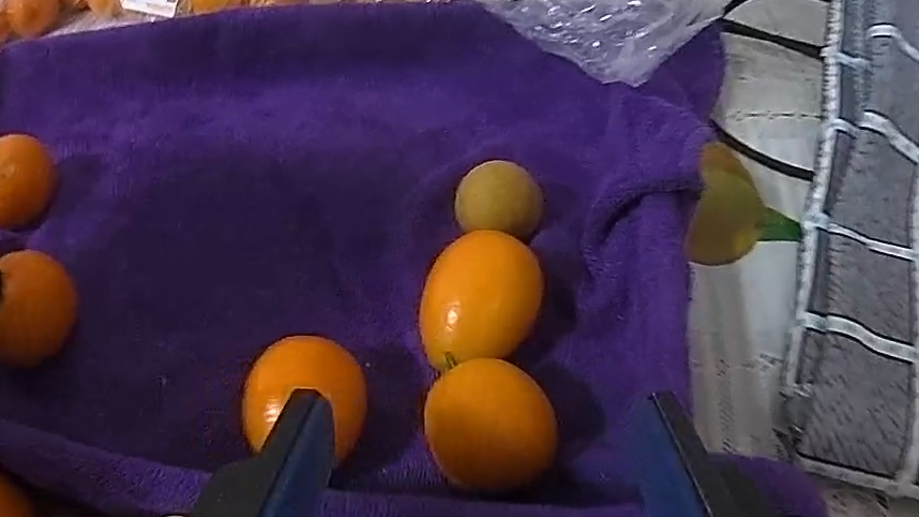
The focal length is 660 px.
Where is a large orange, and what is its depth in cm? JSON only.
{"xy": [479, 309], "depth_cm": 16.9}
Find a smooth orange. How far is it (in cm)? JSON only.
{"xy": [491, 429], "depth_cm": 14.5}
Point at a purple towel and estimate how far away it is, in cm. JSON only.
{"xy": [258, 173], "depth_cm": 24.5}
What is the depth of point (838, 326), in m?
0.162
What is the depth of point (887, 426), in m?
0.141
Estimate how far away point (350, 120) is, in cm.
26.4
